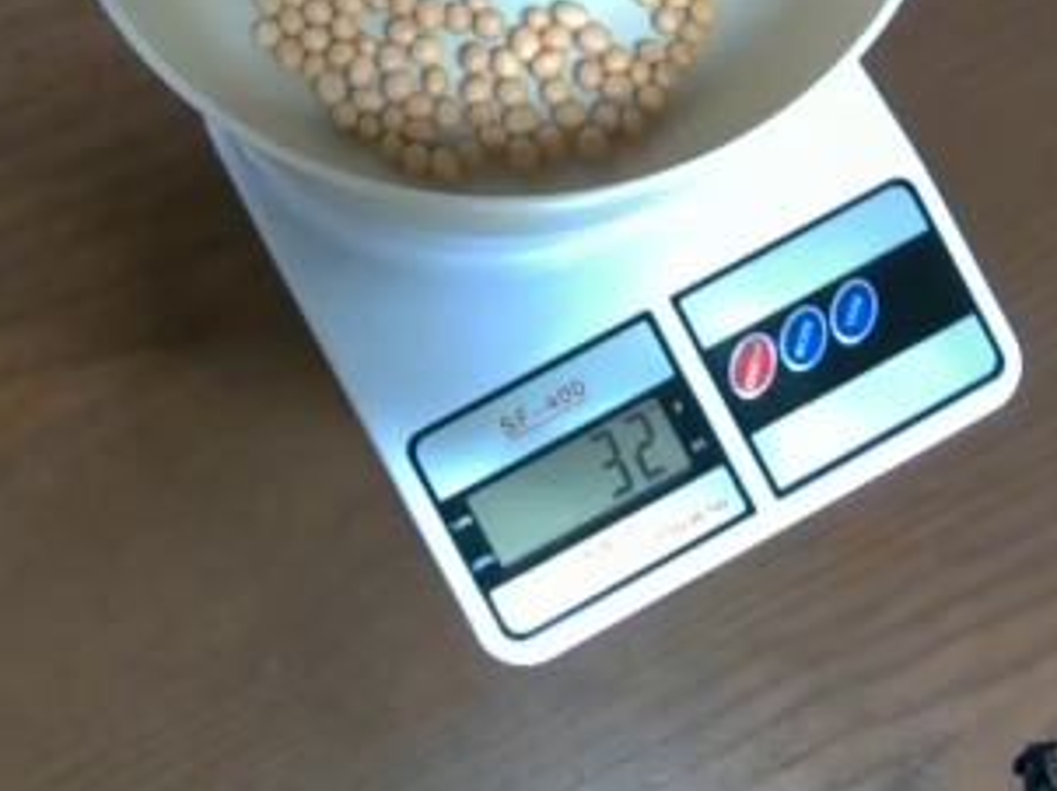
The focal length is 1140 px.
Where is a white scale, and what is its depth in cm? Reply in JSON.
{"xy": [631, 386], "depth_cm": 27.3}
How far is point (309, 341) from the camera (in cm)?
29.5
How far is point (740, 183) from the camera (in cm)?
27.9
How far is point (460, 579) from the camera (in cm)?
26.9
